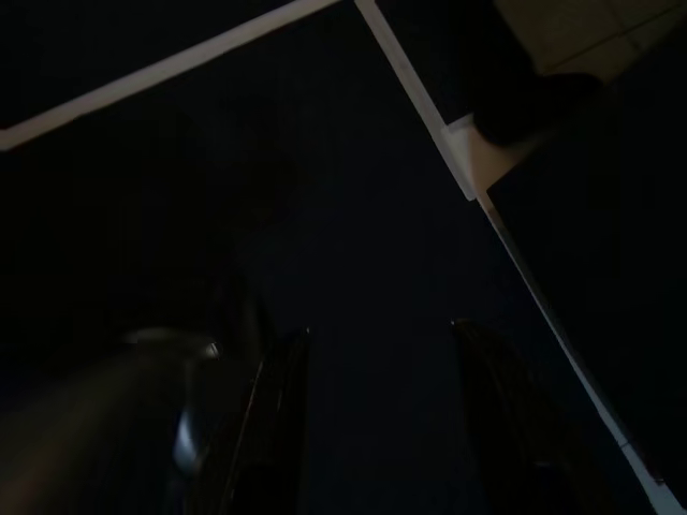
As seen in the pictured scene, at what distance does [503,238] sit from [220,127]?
0.43 meters

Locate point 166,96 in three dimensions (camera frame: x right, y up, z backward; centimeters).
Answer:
(-26.0, 23.2, -62.5)

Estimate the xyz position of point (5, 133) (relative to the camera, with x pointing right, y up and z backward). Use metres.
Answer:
(-0.481, 0.173, -0.608)

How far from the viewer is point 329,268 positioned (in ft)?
1.92

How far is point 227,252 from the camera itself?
0.59 m

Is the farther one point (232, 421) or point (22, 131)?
point (22, 131)

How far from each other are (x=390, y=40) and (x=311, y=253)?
0.34 m

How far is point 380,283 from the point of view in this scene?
1.913ft

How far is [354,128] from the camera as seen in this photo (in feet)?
2.03

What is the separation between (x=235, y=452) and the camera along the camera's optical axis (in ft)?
0.22

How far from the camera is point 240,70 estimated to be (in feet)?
2.08

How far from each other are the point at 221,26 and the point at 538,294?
602mm

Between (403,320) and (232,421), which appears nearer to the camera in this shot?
(232,421)

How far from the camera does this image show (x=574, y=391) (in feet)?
1.86

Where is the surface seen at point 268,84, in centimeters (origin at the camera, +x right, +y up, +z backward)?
(-11.3, 25.1, -63.0)

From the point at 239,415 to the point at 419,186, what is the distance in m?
0.56

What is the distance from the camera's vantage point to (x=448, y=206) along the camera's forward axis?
0.60 m

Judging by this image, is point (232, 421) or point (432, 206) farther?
point (432, 206)

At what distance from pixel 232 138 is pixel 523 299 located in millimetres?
462

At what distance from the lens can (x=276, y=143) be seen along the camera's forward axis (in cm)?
61.5

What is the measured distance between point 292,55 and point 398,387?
49.8 centimetres
